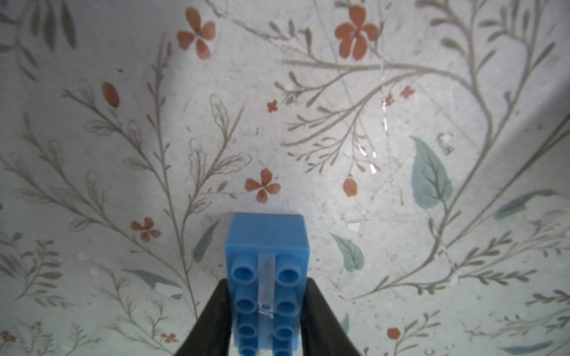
**Give the depth of the point at (359, 188) relative to the camera. I need it in centimeters. Digits only.**
8.0

**the depth at the point at (166, 56)? I need it in centimeters. Digits only.**
6.5

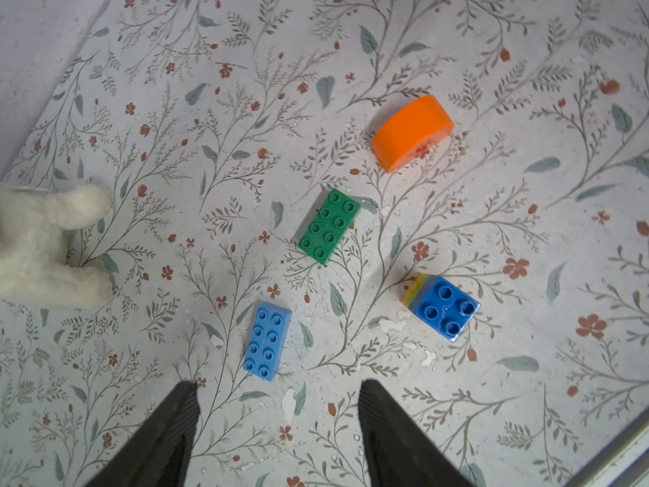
**Give the depth of the point at (517, 92) relative to the camera. I need it in centimeters. Digits only.**
26.4

**the depth at the point at (337, 102)? I need it in centimeters. Digits only.**
28.5

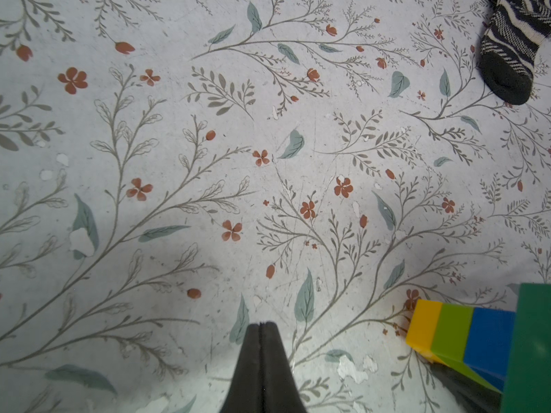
**Give the depth of the point at (489, 210) relative to the camera. I need it in centimeters. Digits only.**
21.9

**the depth at the point at (165, 261)? I need it in centimeters. Digits only.**
13.7

